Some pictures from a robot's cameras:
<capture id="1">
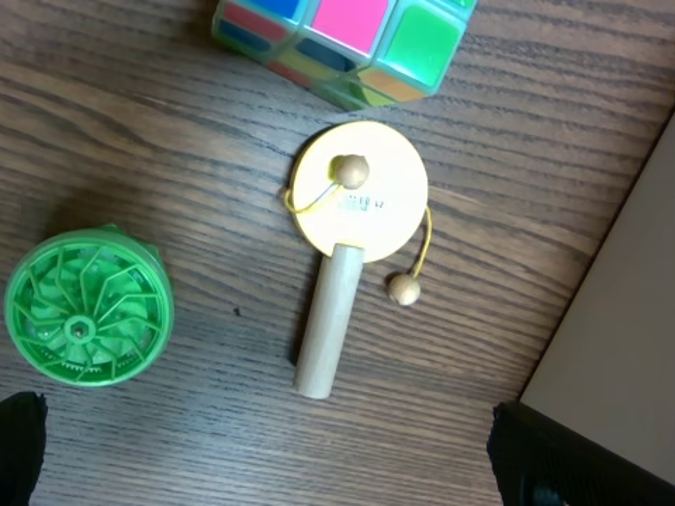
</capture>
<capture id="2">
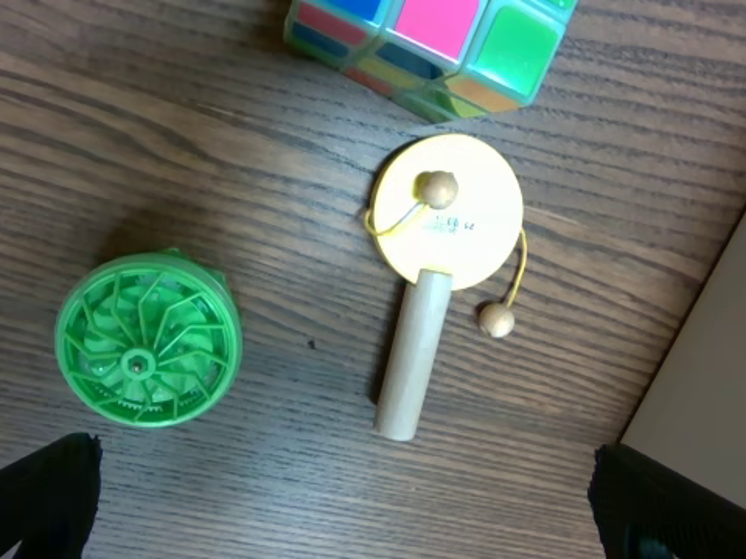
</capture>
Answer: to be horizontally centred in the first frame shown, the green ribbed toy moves right.
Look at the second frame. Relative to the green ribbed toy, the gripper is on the right.
